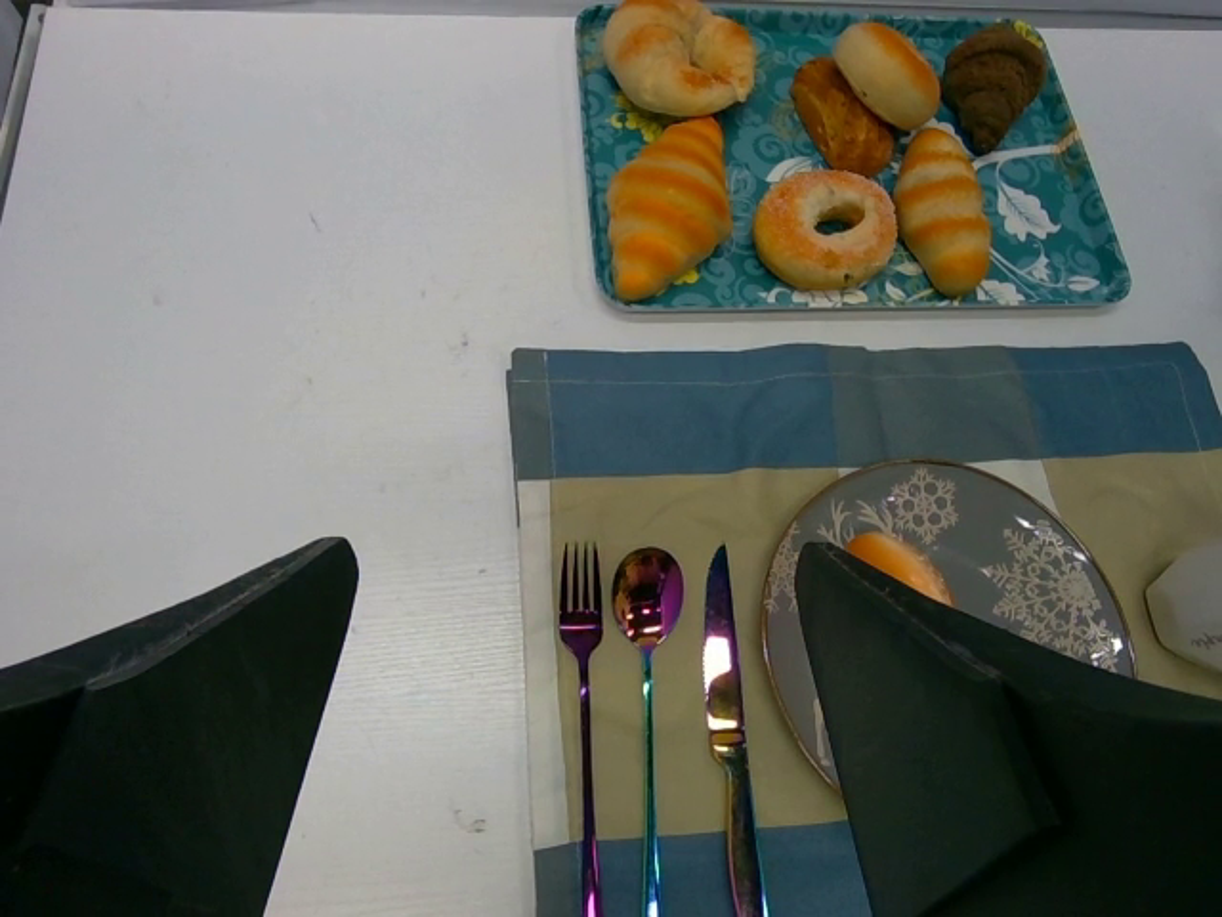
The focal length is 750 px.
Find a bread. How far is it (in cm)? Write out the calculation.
Pixel: (940, 199)
Edges: (899, 221), (981, 204)
Size in pixels = √((981 − 899)² + (221 − 204)²) = 84 px
Actual size ≈ 5.3 cm
Distance = focal length × actual size / size in pixels = 750 × 5.3 / 84 = 47.3 cm
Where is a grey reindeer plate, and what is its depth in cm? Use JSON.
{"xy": [1016, 568], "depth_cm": 43.1}
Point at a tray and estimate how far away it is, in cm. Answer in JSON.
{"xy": [1058, 256], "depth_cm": 52.6}
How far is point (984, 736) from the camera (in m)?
0.08
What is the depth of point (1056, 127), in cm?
56.7
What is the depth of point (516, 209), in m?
0.50
